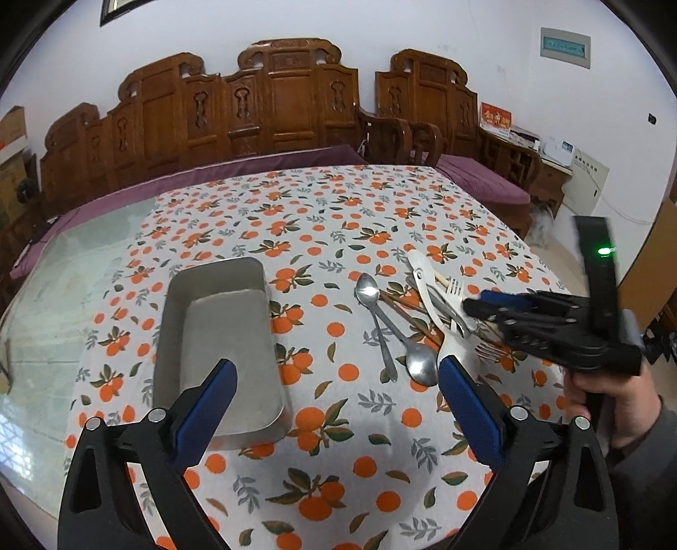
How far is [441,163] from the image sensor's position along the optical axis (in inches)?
44.11

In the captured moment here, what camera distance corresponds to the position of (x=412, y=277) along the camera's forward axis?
0.37 m

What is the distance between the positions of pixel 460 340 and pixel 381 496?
19.5 centimetres

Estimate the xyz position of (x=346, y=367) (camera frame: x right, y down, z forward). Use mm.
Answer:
(9, 85, 268)

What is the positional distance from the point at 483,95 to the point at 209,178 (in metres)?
1.73

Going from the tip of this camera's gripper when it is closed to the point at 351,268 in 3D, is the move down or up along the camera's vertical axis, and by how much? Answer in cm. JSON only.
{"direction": "up", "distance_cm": 6.3}

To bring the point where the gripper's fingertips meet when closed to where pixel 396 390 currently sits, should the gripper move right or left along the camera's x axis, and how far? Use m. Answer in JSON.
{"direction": "right", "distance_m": 0.060}

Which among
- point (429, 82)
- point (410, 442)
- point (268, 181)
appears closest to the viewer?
point (410, 442)

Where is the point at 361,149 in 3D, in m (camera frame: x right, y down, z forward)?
(0.115, -0.672, 1.137)

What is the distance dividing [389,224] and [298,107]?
3.397ft

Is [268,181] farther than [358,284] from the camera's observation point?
Yes

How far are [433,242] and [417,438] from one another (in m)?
0.34

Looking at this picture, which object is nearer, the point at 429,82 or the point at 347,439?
the point at 347,439

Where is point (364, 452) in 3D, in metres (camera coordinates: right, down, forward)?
(0.024, 0.151, 0.203)

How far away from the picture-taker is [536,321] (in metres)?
0.15

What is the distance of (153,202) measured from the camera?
1.823 feet

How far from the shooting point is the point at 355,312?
32.4cm

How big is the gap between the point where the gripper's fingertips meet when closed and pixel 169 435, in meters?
0.09

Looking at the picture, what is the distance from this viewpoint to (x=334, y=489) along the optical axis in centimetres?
17.7

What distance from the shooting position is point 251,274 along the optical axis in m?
0.32

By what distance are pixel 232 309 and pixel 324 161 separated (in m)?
0.95

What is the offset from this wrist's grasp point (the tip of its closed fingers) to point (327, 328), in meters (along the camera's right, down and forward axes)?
(-0.012, 0.013, 0.173)

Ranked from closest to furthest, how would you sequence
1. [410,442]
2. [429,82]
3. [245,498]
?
[245,498], [410,442], [429,82]

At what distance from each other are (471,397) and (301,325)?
24.3 centimetres

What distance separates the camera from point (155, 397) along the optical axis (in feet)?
0.57

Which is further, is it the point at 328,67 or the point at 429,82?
the point at 429,82

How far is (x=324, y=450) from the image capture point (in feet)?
0.67
